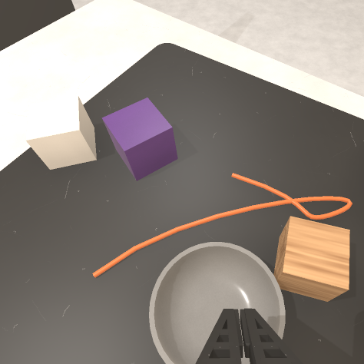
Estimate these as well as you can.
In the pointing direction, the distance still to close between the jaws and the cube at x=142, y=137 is 10.8 centimetres.
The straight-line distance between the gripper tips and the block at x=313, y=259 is 7.0 centimetres.
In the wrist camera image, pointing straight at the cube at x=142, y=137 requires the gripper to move up.
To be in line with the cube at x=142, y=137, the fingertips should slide 6.6 centimetres to the left.
